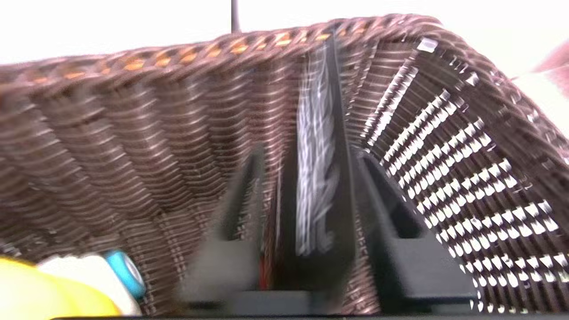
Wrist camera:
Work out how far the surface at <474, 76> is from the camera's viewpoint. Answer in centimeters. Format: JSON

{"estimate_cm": 14.5}

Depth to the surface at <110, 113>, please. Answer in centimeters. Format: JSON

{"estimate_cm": 11.6}

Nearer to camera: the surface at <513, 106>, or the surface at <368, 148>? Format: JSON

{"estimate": "surface at <513, 106>"}

